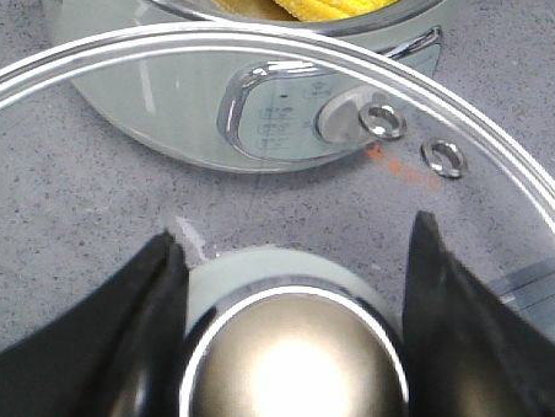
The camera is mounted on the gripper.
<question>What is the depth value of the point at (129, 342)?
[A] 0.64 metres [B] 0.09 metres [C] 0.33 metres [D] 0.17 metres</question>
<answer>B</answer>
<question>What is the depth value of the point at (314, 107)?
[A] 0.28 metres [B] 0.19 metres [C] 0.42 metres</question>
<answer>A</answer>
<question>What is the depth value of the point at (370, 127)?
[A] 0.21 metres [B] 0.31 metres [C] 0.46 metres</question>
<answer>B</answer>
